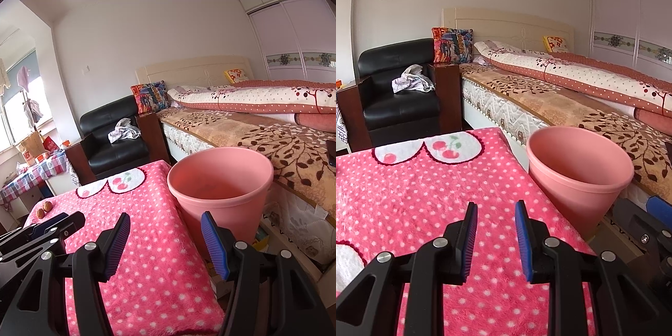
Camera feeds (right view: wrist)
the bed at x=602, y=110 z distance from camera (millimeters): 597
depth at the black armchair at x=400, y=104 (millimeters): 1107
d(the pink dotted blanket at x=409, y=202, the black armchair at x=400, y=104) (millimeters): 1125
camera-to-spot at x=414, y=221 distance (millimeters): 238
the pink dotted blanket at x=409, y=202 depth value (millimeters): 266
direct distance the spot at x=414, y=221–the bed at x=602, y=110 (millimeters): 668
